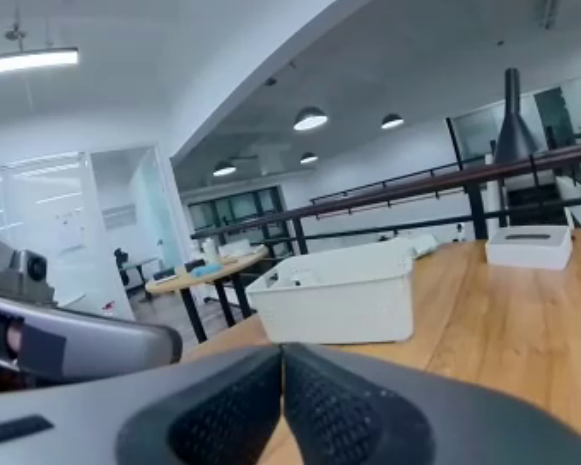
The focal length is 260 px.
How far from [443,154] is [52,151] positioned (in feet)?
24.446

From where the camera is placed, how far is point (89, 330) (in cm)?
9.7

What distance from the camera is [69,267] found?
2.361 meters

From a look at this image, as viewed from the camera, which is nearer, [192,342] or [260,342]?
[260,342]

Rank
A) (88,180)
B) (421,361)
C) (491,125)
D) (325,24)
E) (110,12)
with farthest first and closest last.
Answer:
1. (491,125)
2. (88,180)
3. (110,12)
4. (325,24)
5. (421,361)

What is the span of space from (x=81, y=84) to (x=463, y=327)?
4149 mm

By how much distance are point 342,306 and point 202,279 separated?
49.91 inches

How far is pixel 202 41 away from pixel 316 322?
2.934 meters

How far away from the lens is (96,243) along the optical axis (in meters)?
2.620

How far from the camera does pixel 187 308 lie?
181.5cm

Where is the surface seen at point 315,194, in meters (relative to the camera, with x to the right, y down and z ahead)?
(0.649, -0.995, 6.608)

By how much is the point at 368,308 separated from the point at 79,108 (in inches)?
150.44

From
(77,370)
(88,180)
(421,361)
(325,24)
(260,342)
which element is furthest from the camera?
(88,180)

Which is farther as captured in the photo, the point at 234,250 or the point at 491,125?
the point at 491,125

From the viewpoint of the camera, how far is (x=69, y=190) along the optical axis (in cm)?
246.1

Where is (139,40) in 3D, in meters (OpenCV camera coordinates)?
(-1.811, -2.288, 2.335)

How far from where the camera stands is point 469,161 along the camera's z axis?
5.431 meters

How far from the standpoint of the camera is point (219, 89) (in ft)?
7.274

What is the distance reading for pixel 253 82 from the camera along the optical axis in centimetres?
203.4

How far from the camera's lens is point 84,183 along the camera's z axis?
2.597 metres

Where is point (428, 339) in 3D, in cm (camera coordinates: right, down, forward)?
(25.5, 20.1, 43.5)

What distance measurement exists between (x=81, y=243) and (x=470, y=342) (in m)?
3.457
